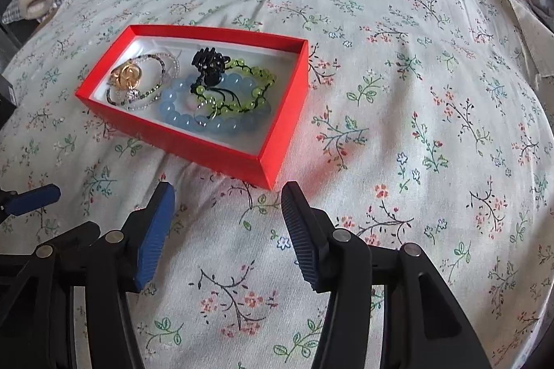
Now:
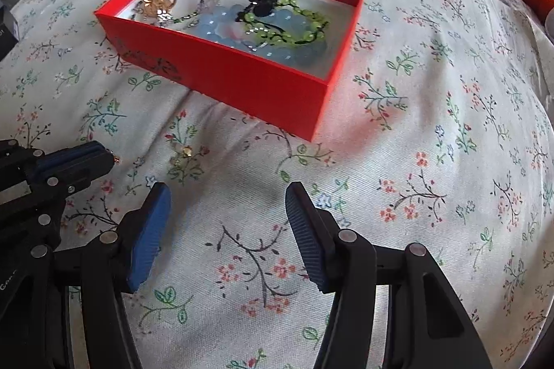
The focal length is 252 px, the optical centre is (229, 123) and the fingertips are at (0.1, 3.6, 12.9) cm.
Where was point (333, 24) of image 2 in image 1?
[279, 79]
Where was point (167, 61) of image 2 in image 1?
[142, 133]
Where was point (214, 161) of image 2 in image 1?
[190, 217]
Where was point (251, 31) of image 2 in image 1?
[202, 104]
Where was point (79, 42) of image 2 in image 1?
[69, 111]
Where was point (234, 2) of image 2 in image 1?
[189, 69]
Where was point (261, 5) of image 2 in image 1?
[209, 75]
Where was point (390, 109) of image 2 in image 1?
[348, 145]
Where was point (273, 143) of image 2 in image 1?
[236, 198]
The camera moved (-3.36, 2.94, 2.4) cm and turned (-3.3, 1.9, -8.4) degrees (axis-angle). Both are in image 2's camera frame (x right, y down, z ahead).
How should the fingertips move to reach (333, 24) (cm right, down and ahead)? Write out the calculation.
Same point in image 1: (279, 79)
Lens distortion: too large to triangulate
Depth by eye ≈ 13.9 cm
Right of the camera ≈ 6.5 cm
Down from the camera ≈ -6.2 cm
From the fingertips = (right, down, depth) - fingertips = (6.5, -6.2, 13.9) - (0.1, 3.6, 12.9) = (6.4, -9.8, 1.0) cm
Between the fingers? no
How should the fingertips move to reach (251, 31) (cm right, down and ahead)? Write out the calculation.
Same point in image 1: (202, 104)
Lens distortion: too large to triangulate
Depth by eye ≈ 14.4 cm
Right of the camera ≈ 1.3 cm
Down from the camera ≈ -5.6 cm
From the fingertips = (right, down, depth) - fingertips = (1.3, -5.6, 14.4) - (0.1, 3.6, 12.9) = (1.2, -9.2, 1.5) cm
Between the fingers? no
